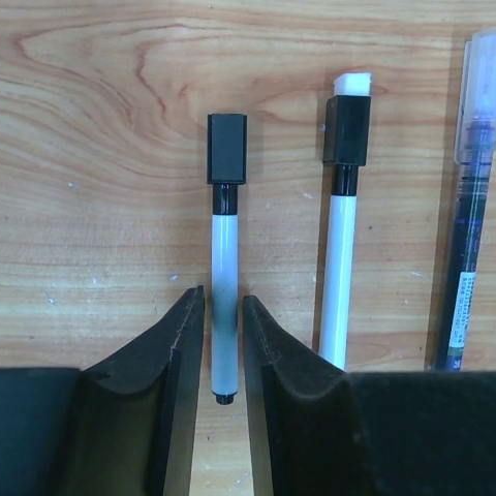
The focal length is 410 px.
real length of the black pen cap	0.022 m
the black pen cap - width	0.013 m
dist the white pen at pixel <338, 269> to the dark blue pen at pixel <464, 258>	0.047 m
